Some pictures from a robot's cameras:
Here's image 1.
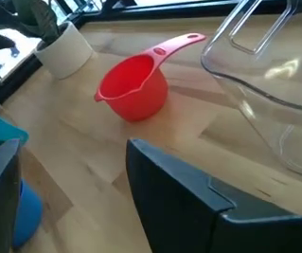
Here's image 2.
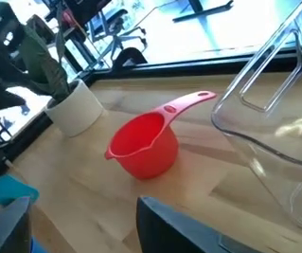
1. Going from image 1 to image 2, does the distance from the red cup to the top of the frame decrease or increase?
increase
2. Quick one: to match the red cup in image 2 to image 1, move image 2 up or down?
up
